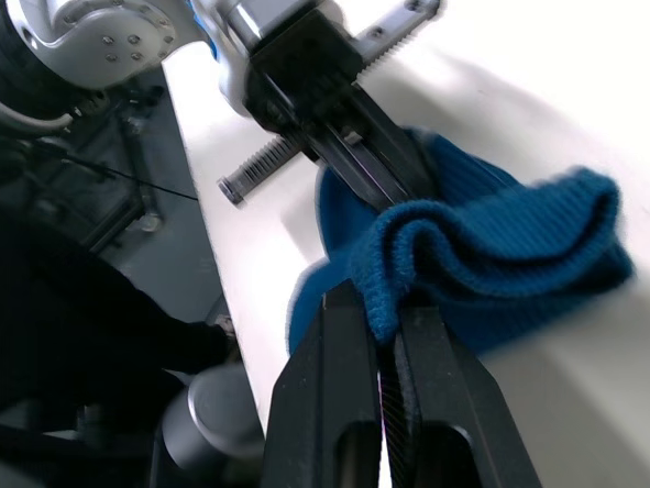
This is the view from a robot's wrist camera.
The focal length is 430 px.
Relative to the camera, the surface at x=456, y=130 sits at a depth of 19.9 cm.
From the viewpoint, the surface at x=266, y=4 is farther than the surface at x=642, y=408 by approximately 2.5 cm.
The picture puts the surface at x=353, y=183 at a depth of 16.7 cm.
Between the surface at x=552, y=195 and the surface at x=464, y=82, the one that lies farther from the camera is the surface at x=464, y=82.
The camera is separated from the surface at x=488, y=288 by 8.8 cm.
